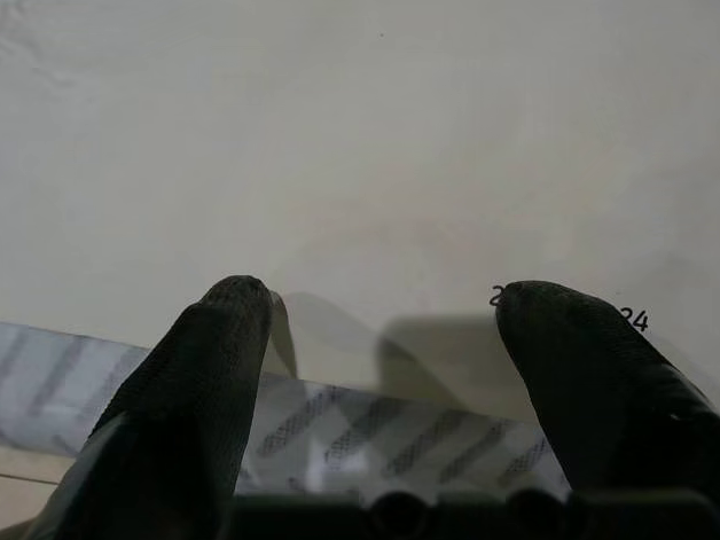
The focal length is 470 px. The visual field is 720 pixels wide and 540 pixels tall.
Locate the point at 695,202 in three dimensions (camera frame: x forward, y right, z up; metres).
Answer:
(0.105, 0.077, 0.015)

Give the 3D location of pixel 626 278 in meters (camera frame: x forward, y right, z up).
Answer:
(0.110, 0.064, -0.002)

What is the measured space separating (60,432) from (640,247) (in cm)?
15.9

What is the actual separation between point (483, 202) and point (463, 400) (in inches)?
1.95

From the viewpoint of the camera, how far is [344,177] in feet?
0.384

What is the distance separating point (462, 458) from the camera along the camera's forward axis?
0.385 feet

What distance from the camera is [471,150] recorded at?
11.5cm

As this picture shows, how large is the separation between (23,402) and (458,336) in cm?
11.9

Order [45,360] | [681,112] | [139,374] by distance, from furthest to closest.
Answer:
[45,360] > [681,112] > [139,374]

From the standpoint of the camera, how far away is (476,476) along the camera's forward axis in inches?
4.61

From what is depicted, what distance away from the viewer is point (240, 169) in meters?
0.120

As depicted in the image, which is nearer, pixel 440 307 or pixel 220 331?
pixel 220 331

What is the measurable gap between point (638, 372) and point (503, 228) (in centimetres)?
5.6

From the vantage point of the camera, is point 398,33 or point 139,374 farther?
point 398,33

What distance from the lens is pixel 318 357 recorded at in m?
0.117

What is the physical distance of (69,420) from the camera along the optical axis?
0.127 meters

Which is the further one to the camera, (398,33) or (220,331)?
(398,33)

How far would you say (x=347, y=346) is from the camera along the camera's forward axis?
116 mm

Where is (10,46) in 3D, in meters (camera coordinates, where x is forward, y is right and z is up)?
(0.126, -0.096, 0.061)

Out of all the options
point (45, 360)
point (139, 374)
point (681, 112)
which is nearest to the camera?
point (139, 374)

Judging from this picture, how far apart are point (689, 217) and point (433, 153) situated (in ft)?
0.199

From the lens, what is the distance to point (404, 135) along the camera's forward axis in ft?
0.381

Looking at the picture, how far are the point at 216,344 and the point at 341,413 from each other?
0.055 m
